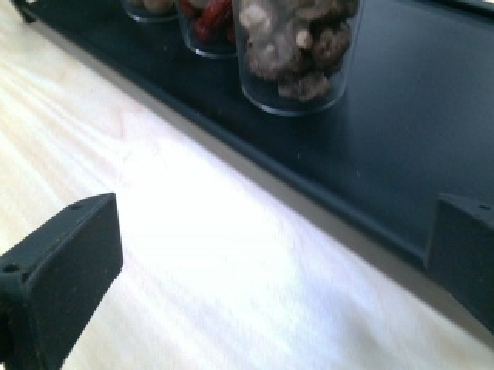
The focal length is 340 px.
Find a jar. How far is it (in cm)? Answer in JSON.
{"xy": [297, 34], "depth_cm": 15.2}
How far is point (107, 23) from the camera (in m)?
0.26
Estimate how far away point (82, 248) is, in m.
0.08
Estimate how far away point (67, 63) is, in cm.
24.8
